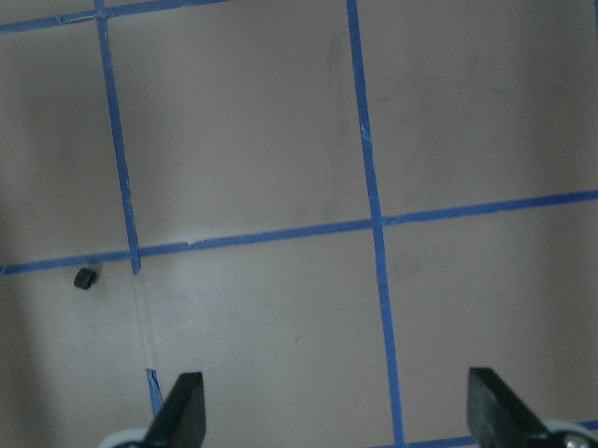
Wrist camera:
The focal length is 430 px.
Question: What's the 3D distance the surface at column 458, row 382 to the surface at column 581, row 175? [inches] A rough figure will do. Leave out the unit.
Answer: 10

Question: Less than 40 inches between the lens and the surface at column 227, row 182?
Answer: Yes.

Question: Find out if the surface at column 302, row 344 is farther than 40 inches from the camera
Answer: No.

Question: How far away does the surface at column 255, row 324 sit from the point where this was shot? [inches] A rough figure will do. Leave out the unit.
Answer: 17

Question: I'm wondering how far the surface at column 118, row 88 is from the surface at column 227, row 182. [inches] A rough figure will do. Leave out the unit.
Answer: 6

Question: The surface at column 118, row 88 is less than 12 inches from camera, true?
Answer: No.

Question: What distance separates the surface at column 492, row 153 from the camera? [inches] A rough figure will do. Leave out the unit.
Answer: 17

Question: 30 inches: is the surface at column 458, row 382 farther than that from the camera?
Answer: No.

